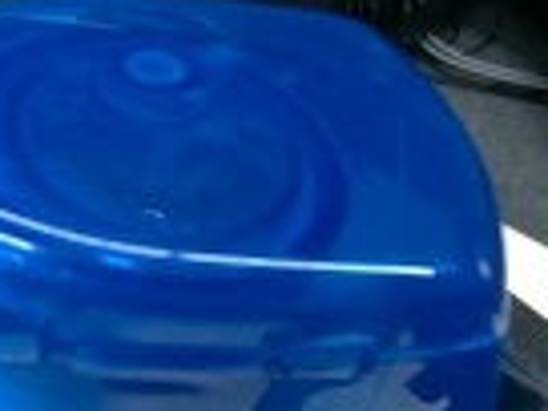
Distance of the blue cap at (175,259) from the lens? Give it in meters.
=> approximately 0.058 m
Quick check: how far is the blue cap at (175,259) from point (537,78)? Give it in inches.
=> approximately 65.7 in
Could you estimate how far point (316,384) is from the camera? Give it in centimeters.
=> approximately 6.2 cm
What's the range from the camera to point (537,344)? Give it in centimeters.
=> approximately 8.7 cm
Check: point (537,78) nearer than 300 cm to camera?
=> yep
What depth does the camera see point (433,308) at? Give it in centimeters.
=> approximately 6.4 cm
